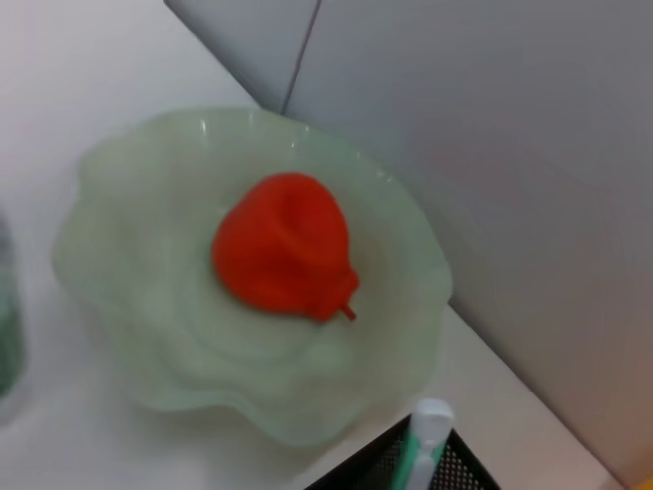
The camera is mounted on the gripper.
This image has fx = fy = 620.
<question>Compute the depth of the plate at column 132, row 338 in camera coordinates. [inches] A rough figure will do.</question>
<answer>13 in.</answer>
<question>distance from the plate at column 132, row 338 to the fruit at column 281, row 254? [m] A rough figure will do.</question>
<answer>0.09 m.</answer>
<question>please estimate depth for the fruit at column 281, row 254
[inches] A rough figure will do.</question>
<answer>13 in.</answer>
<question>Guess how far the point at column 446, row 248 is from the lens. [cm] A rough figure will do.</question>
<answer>43 cm.</answer>
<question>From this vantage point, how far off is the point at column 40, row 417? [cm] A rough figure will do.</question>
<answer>30 cm.</answer>
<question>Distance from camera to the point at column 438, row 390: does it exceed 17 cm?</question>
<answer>Yes.</answer>
